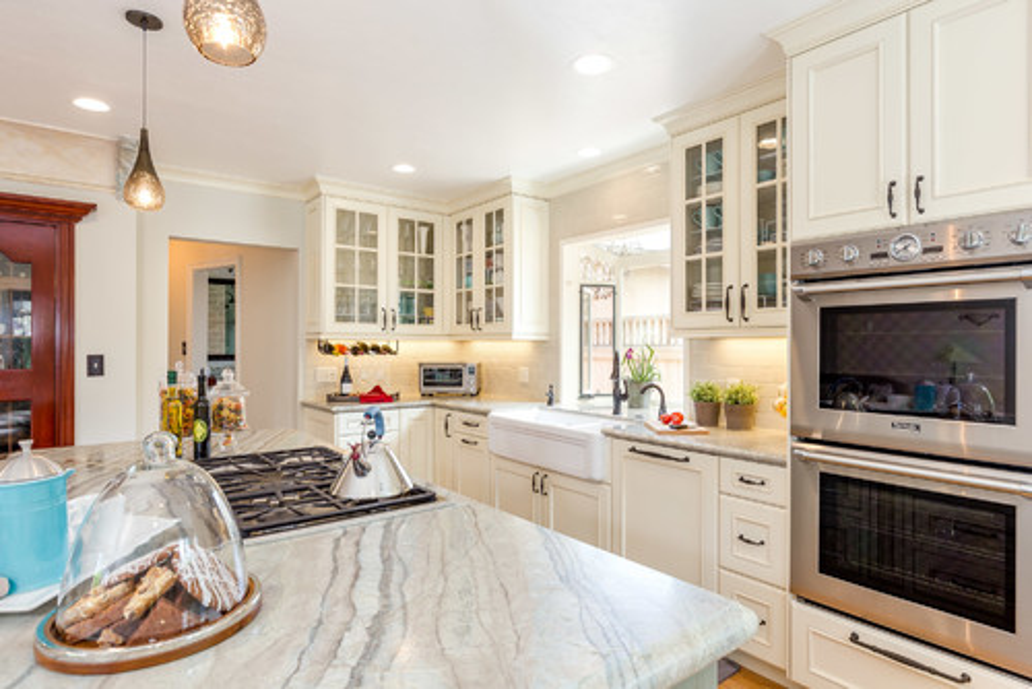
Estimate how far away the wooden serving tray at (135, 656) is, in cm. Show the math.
Endpoints: (34, 651), (260, 610)
True size ≈ 29.0 cm
Size in the image = sqrt((260 - 34)^2 + (651 - 610)^2) = 230 px
Focal length ≈ 580 px
Distance from the camera = focal length * true size / size in the image = 580 * 29.0 / 230 = 73.1 cm
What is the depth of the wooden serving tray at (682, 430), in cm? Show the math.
Endpoints: (644, 426), (709, 434)
True size ≈ 30.7 cm
Size in the image = sqrt((709 - 644)^2 + (434 - 426)^2) = 65 px
Distance from the camera = focal length * true size / size in the image = 580 * 30.7 / 65 = 273.9 cm
